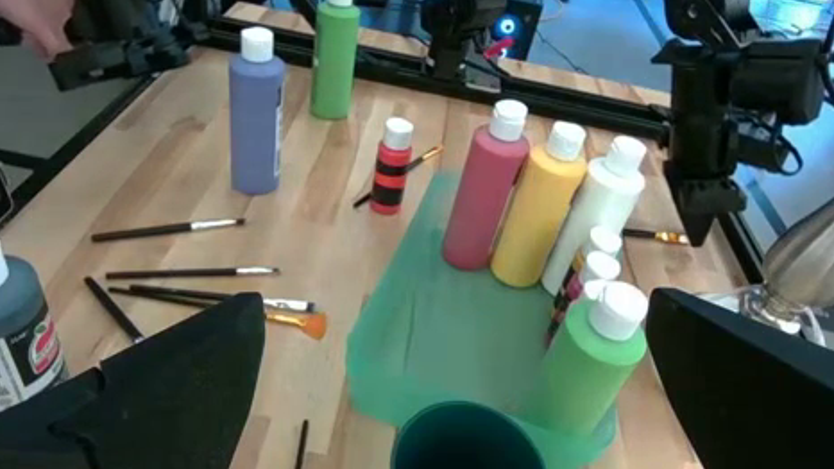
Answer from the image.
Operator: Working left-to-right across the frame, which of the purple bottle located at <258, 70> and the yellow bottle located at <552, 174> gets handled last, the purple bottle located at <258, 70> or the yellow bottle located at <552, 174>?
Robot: The yellow bottle
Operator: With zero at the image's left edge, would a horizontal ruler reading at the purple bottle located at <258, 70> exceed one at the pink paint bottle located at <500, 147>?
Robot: No
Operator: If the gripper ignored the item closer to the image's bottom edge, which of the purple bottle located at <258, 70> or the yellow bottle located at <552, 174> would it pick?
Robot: The purple bottle
